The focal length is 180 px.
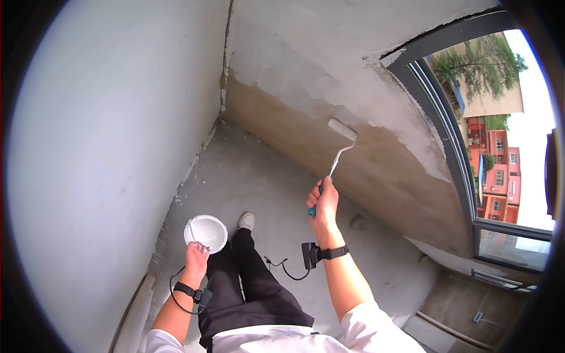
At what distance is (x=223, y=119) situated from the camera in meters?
1.060

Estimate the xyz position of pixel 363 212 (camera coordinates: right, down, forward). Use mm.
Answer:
(762, 356, 1574)

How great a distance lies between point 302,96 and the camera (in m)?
0.494

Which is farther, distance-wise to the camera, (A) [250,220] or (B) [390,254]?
(B) [390,254]

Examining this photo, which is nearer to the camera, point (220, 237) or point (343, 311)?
point (343, 311)

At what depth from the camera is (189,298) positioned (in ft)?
1.102

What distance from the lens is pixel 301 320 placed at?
434mm

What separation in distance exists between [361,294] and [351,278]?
4.9 centimetres

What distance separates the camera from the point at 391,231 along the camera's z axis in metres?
1.522

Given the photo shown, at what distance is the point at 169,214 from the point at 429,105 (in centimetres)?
130.4

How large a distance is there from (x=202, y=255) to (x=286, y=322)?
0.348 m

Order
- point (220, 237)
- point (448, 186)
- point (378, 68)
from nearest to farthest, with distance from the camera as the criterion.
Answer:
point (378, 68) → point (448, 186) → point (220, 237)

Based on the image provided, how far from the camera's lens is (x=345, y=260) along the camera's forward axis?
0.365 metres

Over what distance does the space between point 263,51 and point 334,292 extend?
608 millimetres

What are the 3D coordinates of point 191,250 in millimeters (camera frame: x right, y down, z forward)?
(-269, 223, 451)

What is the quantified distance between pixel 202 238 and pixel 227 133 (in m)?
0.671

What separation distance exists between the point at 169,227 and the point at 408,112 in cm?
127.9

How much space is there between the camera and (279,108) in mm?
640

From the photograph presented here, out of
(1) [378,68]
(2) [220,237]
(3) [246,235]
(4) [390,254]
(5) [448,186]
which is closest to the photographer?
(1) [378,68]

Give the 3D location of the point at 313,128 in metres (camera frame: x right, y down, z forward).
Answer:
(0.109, -0.165, 0.623)

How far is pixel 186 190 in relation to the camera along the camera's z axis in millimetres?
1021

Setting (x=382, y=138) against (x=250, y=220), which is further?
(x=250, y=220)

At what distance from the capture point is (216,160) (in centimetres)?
108.4
